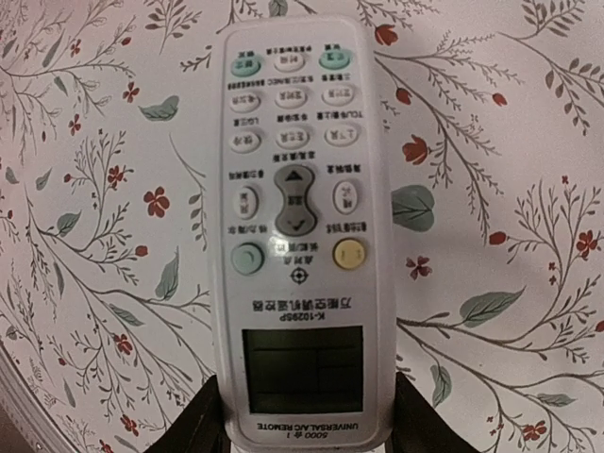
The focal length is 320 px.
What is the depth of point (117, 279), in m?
0.169
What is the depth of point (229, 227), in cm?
8.0
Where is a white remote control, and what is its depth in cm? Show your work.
Location: (305, 326)
Edges: (212, 237), (391, 232)
Apparent size = √((391 − 212)² + (237 − 232)²) = 179 px
Actual size ≈ 4.6 cm
Depth = focal length × actual size / apparent size = 320 × 4.6 / 179 = 8.2 cm
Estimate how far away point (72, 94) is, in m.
0.170
